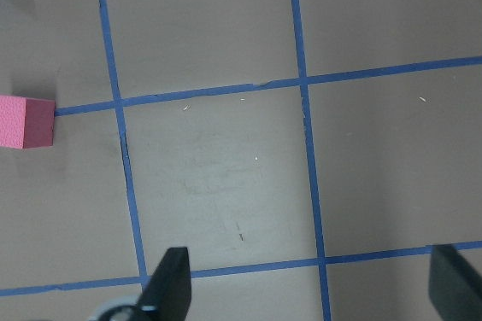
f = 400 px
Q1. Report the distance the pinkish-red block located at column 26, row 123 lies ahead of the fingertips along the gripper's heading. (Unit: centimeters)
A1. About 30.7 cm along the axis.

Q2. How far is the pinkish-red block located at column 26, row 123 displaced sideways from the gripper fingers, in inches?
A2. 12.4 in to the left.

